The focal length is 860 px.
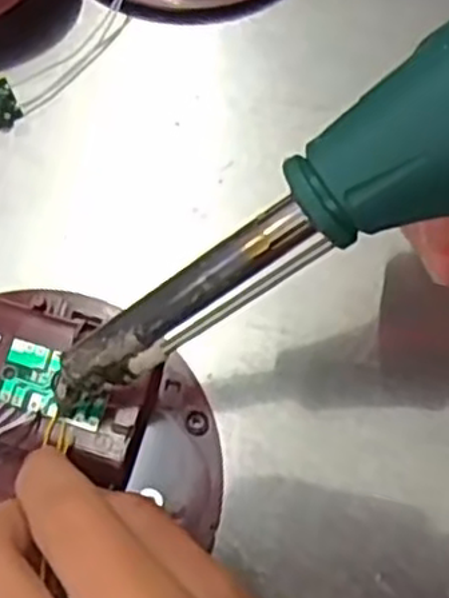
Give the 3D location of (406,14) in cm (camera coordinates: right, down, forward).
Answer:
(7.4, -11.7, 35.7)

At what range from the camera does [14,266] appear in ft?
1.010

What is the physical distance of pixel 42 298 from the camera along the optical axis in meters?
0.294

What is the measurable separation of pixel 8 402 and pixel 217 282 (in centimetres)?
8.5

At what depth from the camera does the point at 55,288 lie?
304 mm

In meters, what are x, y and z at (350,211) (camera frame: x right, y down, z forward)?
(0.030, -0.021, 0.209)

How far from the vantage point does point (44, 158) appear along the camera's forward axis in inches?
12.88

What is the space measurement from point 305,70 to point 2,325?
158mm

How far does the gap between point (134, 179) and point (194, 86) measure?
1.92 inches

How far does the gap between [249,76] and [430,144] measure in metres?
0.155

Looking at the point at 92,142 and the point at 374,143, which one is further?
the point at 92,142

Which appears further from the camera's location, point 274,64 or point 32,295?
point 274,64

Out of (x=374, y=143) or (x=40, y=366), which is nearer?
(x=374, y=143)

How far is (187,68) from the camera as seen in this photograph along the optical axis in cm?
34.7

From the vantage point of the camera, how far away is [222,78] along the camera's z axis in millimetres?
342

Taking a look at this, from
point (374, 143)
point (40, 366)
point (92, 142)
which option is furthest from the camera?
point (92, 142)

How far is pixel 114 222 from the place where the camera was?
0.318 metres

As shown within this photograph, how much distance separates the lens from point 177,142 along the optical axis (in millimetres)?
331

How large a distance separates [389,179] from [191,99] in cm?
15.1

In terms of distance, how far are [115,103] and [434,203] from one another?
6.50 inches

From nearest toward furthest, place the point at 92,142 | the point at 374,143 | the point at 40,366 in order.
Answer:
the point at 374,143
the point at 40,366
the point at 92,142

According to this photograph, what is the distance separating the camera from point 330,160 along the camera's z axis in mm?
208

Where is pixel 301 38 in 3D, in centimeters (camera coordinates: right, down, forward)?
(3.1, -10.6, 34.9)
